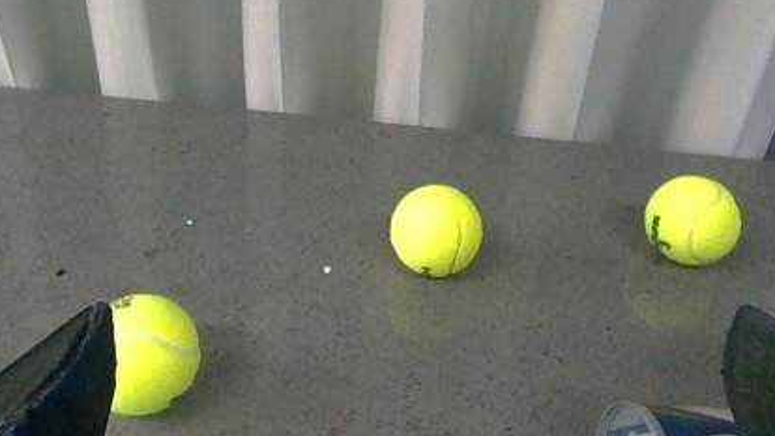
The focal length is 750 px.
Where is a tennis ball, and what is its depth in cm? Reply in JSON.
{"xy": [693, 219], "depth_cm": 55.3}
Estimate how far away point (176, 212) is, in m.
0.61
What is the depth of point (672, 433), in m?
0.35
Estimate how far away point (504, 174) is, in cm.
69.8
